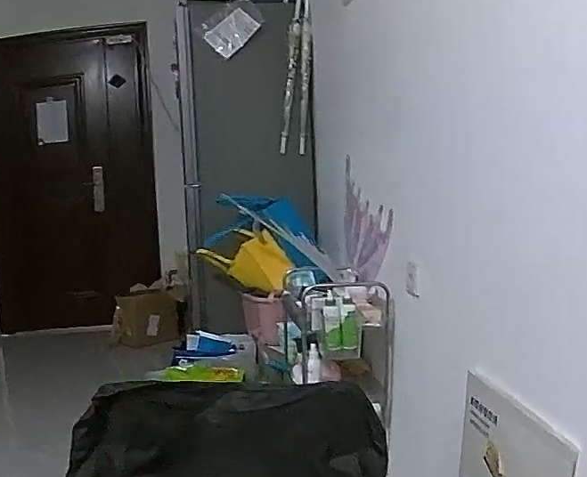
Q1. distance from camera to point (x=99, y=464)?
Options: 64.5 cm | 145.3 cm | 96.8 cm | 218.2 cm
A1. 96.8 cm

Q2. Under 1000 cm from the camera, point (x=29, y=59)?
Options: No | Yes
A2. Yes

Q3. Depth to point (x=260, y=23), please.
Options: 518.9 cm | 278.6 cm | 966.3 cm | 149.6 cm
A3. 278.6 cm

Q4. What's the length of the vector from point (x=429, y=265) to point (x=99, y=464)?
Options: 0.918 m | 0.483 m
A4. 0.918 m

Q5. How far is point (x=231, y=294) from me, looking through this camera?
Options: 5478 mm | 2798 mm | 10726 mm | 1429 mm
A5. 2798 mm

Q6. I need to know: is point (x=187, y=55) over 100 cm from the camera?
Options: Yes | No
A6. Yes

